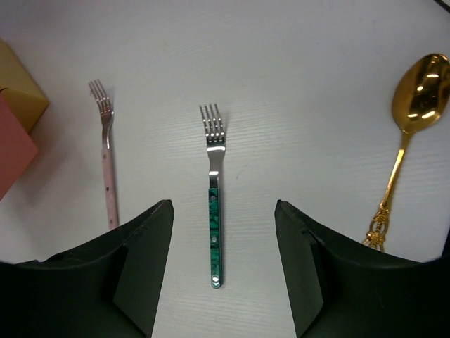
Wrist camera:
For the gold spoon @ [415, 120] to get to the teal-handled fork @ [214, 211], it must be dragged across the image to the left.
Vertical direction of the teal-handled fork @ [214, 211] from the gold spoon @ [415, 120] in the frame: down
